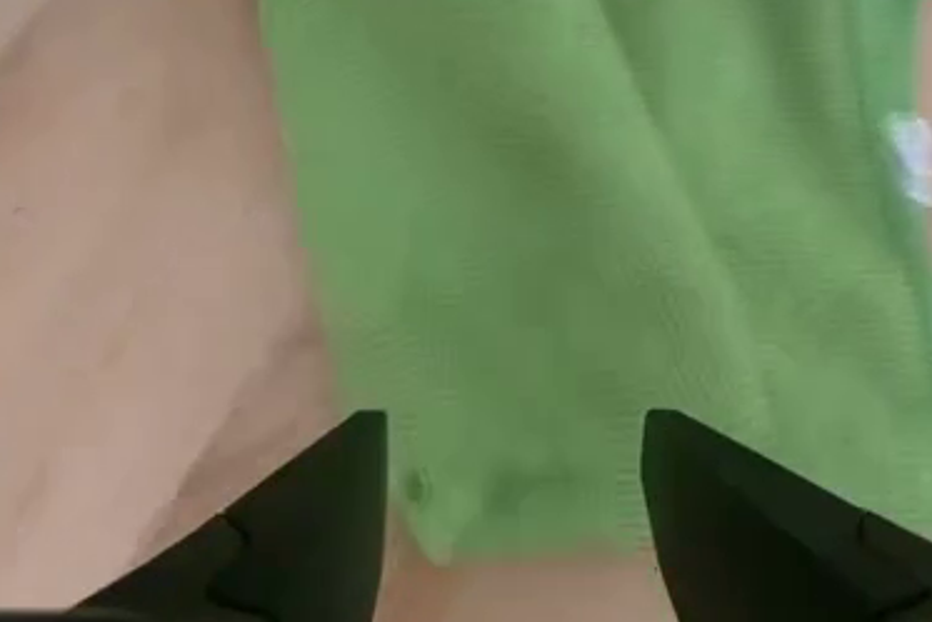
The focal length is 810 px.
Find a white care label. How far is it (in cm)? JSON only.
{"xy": [910, 126], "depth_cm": 18.6}
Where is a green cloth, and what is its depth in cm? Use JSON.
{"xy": [588, 31], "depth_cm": 15.8}
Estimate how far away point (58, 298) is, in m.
0.179
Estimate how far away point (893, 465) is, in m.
0.165
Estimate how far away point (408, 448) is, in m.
0.166
